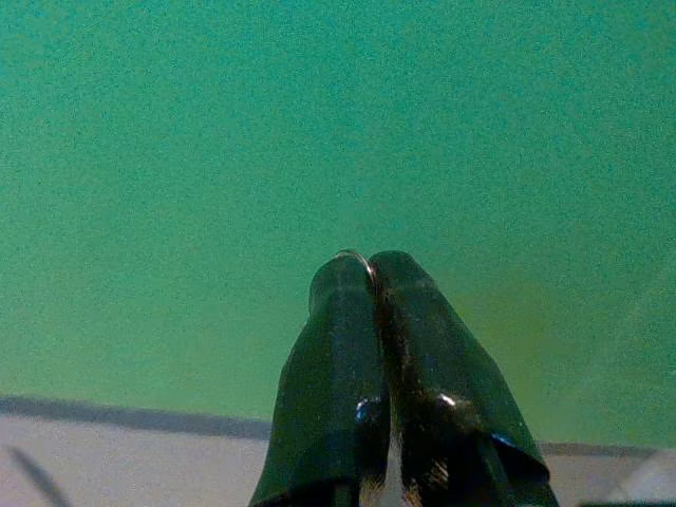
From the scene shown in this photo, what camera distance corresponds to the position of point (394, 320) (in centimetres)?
6.8

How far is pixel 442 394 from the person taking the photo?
5.9 cm

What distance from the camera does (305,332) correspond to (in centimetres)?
7.0

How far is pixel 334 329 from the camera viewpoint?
0.067m

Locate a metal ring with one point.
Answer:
(355, 255)

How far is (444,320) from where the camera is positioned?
0.068 meters

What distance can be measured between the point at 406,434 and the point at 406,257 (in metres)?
0.043

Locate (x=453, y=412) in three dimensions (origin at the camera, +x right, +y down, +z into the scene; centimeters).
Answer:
(1.6, 2.2, 5.8)

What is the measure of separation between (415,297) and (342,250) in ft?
0.304

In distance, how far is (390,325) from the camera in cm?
6.8

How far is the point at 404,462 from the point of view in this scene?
0.064 metres

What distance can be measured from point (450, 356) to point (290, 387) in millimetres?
23

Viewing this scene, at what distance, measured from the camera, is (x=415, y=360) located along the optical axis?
62 mm

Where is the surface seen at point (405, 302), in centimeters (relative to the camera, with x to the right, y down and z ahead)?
(1.1, 0.9, 7.2)
